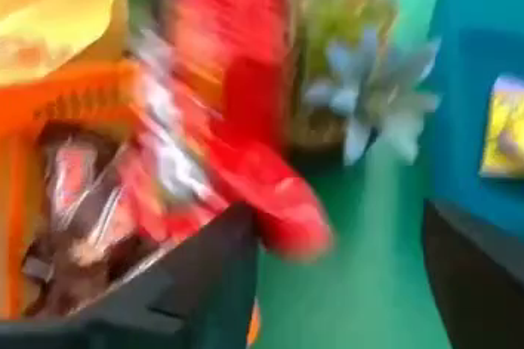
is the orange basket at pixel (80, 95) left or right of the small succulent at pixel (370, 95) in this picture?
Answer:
left
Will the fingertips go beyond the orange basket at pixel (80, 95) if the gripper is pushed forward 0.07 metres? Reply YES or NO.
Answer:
NO
